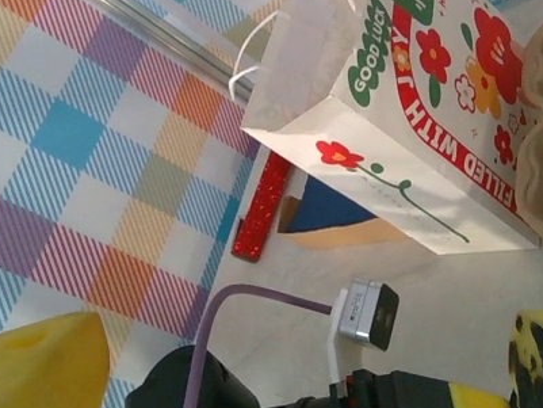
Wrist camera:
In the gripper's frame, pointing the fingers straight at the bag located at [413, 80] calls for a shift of 82 mm to the right and 63 mm down.
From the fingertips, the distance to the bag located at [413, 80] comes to 320 mm.
